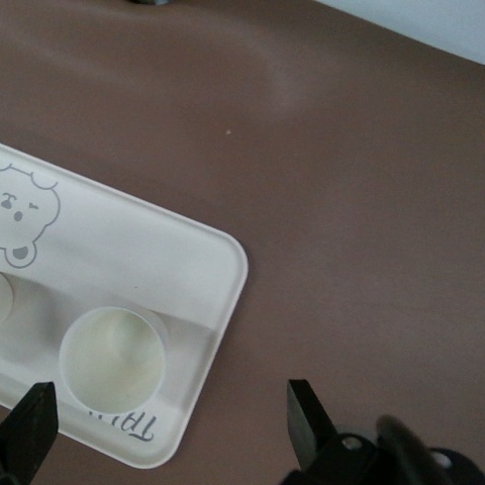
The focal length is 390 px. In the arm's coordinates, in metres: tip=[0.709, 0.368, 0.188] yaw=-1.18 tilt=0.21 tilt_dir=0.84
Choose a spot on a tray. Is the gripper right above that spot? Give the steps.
Tray: pixel (134, 243)
Where the gripper would land: (203, 325)
Error right in the picture ≈ -0.062 m
Error up in the picture ≈ 0.076 m
Picture right, in the arm's axes = (cos(yaw), sin(yaw)) = (cos(-1.18), sin(-1.18)) = (0.381, -0.925)
Picture up, in the arm's axes = (-sin(yaw), cos(yaw)) = (0.925, 0.381)
Move = error right * picture right + error up * picture up = -0.062 * (0.381, -0.925) + 0.076 * (0.925, 0.381) = (0.047, 0.086) m
New position = tip + move = (0.709, 0.368) + (0.047, 0.086) = (0.756, 0.454) m
Length of the move = sqrt(0.047^2 + 0.086^2) = 0.098 m
Lined up (within 0.02 m)? 0.098 >= 0.02, so no
